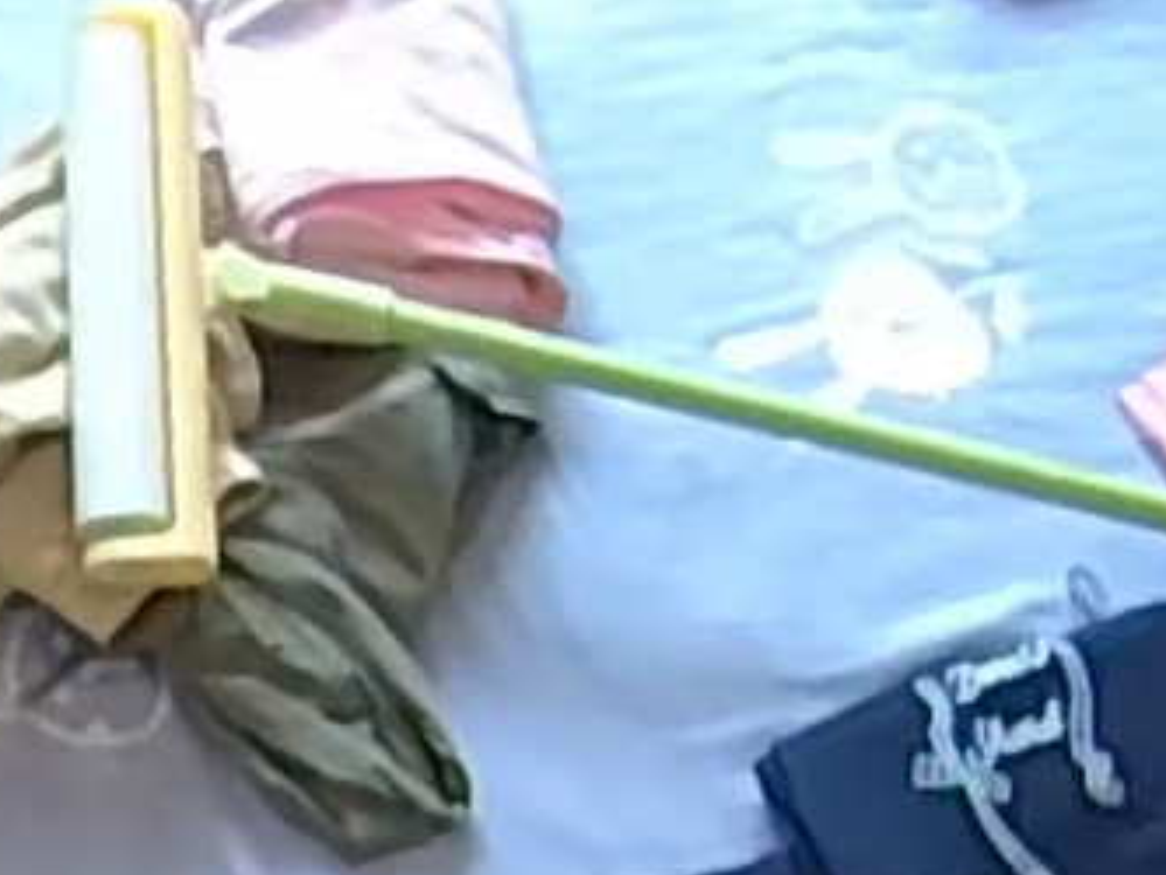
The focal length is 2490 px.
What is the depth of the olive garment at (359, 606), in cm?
112.2
